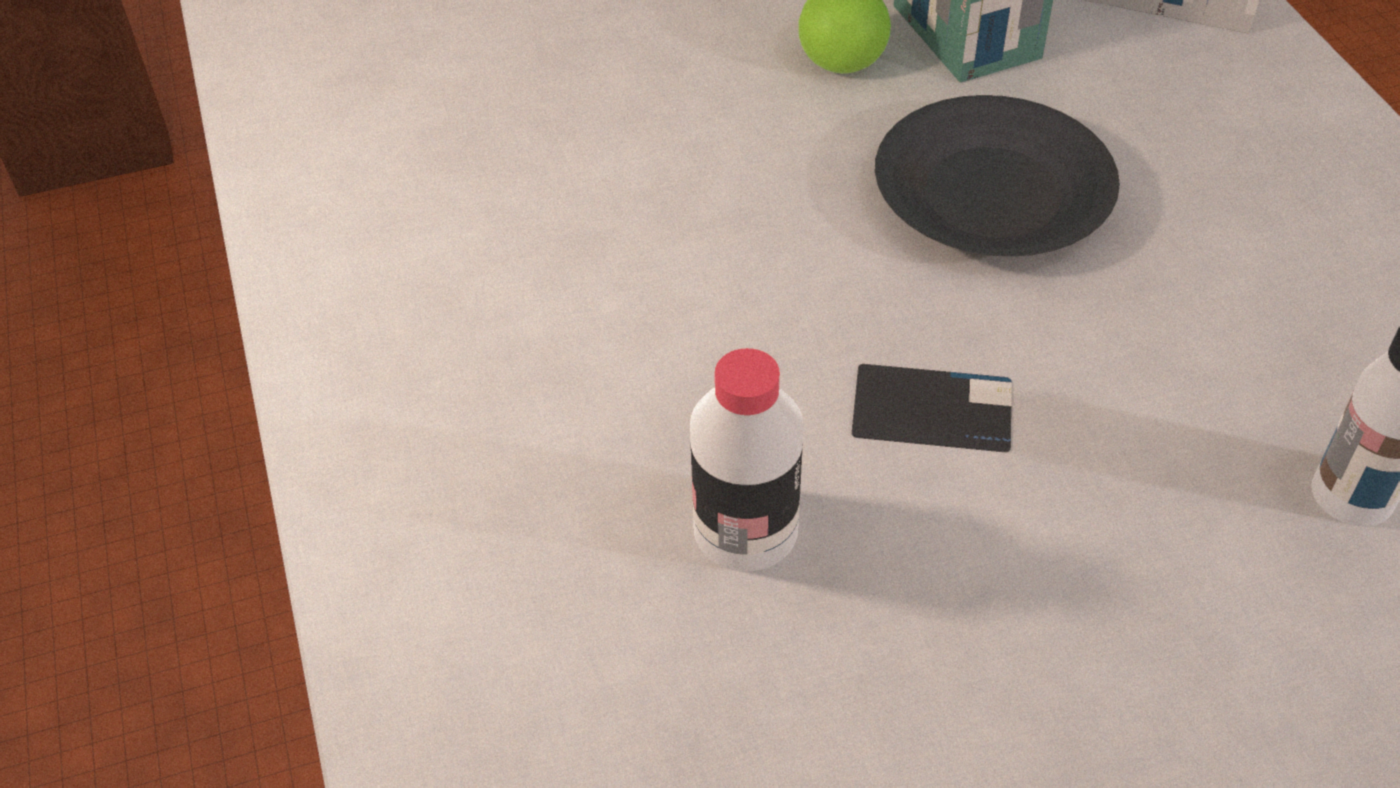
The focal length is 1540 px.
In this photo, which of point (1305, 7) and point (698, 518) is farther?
point (1305, 7)

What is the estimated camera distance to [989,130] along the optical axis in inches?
38.97

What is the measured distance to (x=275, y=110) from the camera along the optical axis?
3.382 feet

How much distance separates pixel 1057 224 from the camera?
0.934 meters

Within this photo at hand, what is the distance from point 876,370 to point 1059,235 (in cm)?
14.9

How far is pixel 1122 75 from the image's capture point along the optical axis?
103.9 centimetres

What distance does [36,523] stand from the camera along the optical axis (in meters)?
1.856

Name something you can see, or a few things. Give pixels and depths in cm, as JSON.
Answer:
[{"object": "card", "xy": [933, 408], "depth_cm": 85.1}, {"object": "bottle", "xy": [746, 464], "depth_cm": 71.8}]

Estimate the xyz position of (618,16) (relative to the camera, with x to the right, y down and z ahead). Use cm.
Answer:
(-5.8, -26.8, 109.2)

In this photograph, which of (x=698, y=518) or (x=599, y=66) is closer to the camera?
(x=698, y=518)

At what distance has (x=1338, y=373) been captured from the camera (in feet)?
2.832

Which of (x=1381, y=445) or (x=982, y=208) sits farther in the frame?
(x=982, y=208)

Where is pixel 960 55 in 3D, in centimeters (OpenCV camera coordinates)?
(17.3, -22.5, 102.3)

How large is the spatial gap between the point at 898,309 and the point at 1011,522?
0.526ft

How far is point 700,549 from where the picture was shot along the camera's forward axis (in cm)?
79.3

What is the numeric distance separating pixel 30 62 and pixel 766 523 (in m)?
1.709

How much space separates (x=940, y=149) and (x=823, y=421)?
234mm

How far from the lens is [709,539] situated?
0.775 meters
